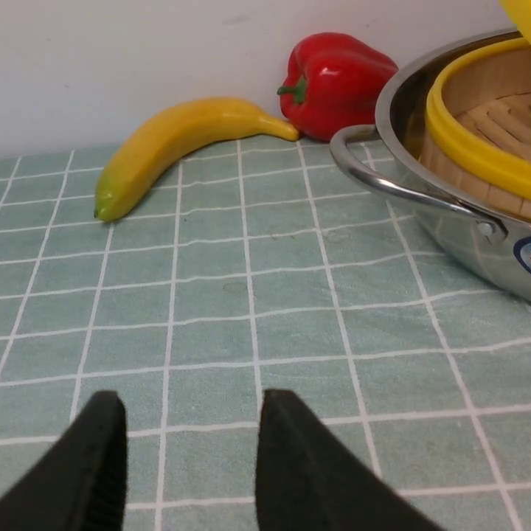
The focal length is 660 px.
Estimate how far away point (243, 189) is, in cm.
47.9
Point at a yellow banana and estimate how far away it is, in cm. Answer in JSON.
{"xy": [209, 120], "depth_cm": 51.8}
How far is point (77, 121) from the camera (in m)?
0.566
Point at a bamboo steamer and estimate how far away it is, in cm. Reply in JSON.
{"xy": [501, 98], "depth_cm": 44.6}
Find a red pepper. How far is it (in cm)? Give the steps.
Pixel: (340, 71)
Edge pixels: (310, 136), (354, 39)
Size in the image = √((354 - 310)² + (136 - 39)²) = 107 px
Real size ≈ 7.5 cm
Depth = focal length × real size / size in the image = 660 × 7.5 / 107 = 46.3 cm
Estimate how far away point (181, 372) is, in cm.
34.3
